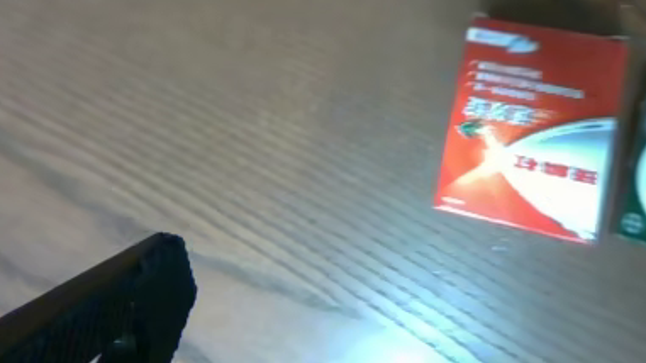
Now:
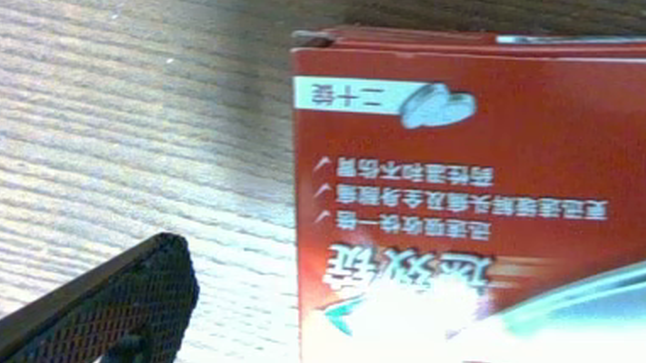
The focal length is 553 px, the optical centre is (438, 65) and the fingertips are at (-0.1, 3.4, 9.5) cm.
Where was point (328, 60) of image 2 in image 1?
[483, 22]
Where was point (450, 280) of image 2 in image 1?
[515, 117]
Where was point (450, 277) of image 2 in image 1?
[515, 115]
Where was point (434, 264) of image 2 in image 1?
[509, 109]
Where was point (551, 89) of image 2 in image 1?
[568, 45]
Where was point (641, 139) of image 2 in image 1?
[600, 68]
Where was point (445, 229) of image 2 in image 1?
[516, 94]
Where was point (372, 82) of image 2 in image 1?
[498, 32]
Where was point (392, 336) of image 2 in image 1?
[485, 140]
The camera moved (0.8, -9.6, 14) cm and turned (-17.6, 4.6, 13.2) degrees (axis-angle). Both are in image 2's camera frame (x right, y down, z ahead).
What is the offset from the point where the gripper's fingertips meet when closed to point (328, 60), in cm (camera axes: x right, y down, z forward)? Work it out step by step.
Match in image 1: (483, 22)
Lens distortion: small
Corrected for the turn = (483, 22) rotated by (17.6, -4.6, -13.2) degrees = (408, -162)
Disparity in y = -162 - 60 = -222 px
Pixels from centre = -162 - 65 = -227 px
Depth = (focal length * move down - pixels from centre * move ahead) / disparity = (553 * (-9.6) - (-227) * 14) / (-222) = (-5308.8 - (-3178)) / (-222) = -2130.8 / (-222) = 9.6 cm
Right of the camera = (x - centre x) * depth / focal length = (328 - 438) * 9.6 / 553 = -1.9 cm
Down from the camera = (y - centre y) * depth / focal length = (60 - 65) * 9.6 / 553 = -0.1 cm
Offset = (right, down, depth) - fingertips = (-1.9, -0.1, 9.6) - (-0.1, 3.4, 9.5) = (-1.8, -3.5, 0.1) cm
Between the fingers? no
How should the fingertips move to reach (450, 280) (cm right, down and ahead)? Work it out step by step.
Match in image 1: (515, 117)
Lens distortion: small
Corrected for the turn = (515, 117) rotated by (17.6, -4.6, -13.2) degrees = (462, -67)
Disparity in y = -67 - 280 = -347 px
Pixels from centre = -67 - 65 = -132 px
Depth = (focal length * move down - pixels from centre * move ahead) / disparity = (553 * (-9.6) - (-132) * 14) / (-347) = (-5308.8 - (-1848)) / (-347) = -3460.8 / (-347) = 10.0 cm
Right of the camera = (x - centre x) * depth / focal length = (450 - 438) * 10.0 / 553 = 0.2 cm
Down from the camera = (y - centre y) * depth / focal length = (280 - 65) * 10.0 / 553 = 3.9 cm
Offset = (right, down, depth) - fingertips = (0.2, 3.9, 10.0) - (-0.1, 3.4, 9.5) = (0.3, 0.5, 0.5) cm
Between the fingers? yes
